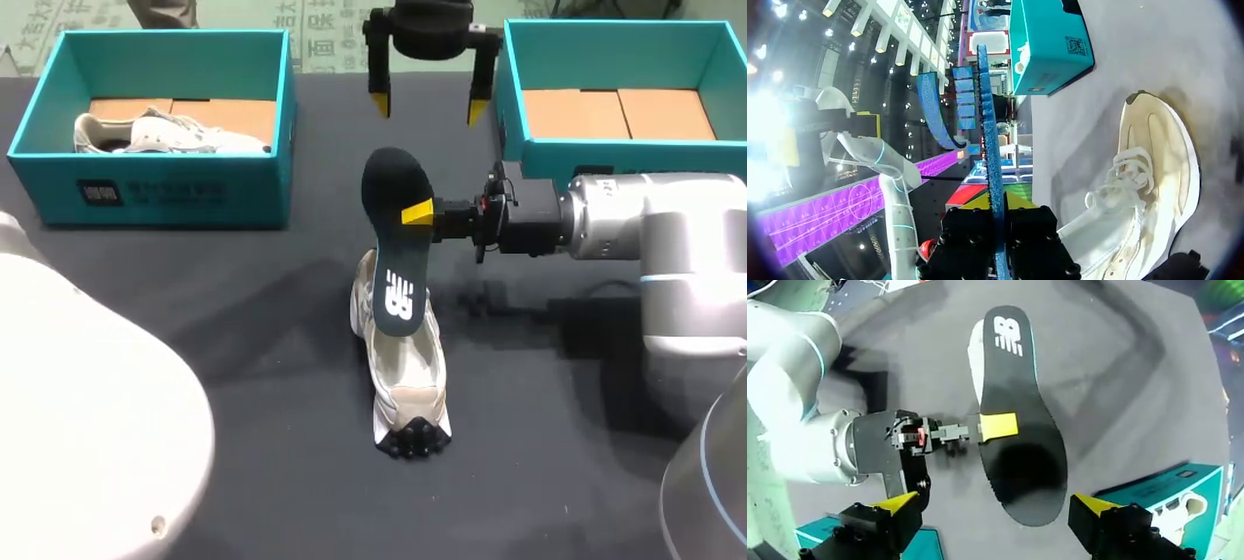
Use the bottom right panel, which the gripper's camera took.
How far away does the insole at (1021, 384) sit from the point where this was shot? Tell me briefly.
About 21.8 centimeters.
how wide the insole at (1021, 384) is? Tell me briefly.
7.4 centimeters wide.
